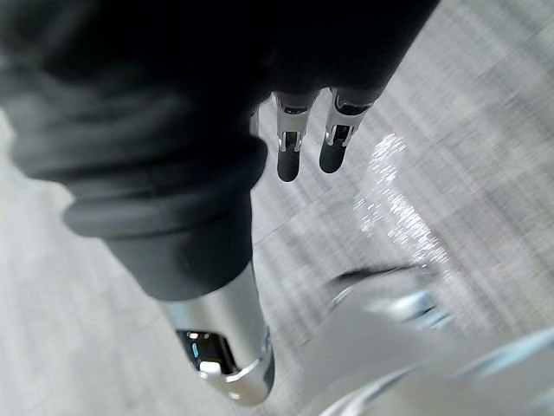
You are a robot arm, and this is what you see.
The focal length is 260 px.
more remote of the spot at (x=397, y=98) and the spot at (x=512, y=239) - the spot at (x=397, y=98)
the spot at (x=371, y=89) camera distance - 0.087 m
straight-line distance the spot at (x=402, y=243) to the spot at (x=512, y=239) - 0.203 m
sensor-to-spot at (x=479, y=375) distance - 0.187 m
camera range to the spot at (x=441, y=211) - 0.584 m
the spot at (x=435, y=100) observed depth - 0.609 m
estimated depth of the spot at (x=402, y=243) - 0.607 m
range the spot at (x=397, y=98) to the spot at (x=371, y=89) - 0.666 m
